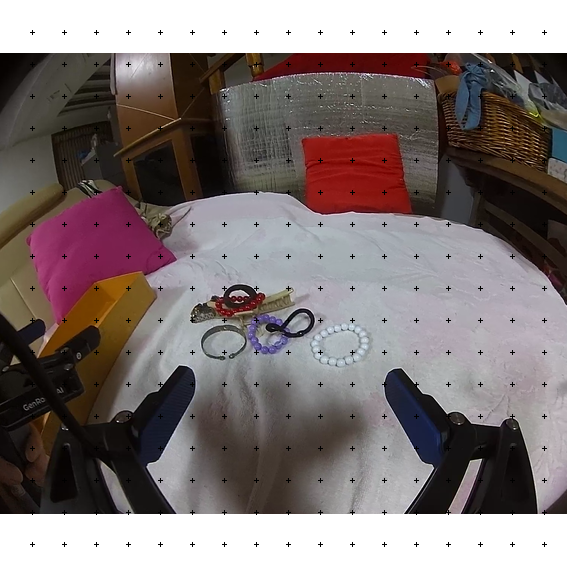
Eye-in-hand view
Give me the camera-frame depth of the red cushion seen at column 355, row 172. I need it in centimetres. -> 75.8 cm
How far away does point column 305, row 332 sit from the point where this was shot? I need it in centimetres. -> 28.0 cm
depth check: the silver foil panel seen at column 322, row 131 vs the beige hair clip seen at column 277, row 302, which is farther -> the silver foil panel
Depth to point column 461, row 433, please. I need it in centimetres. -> 4.7 cm
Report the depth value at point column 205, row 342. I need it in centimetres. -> 29.5 cm
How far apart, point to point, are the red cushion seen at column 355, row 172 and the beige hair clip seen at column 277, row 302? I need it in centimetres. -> 68.0 cm
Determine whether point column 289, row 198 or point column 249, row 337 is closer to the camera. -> point column 249, row 337
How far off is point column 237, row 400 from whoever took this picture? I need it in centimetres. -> 21.4 cm
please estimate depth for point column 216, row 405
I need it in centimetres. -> 21.2 cm
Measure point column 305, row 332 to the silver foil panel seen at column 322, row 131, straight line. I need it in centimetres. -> 90.9 cm
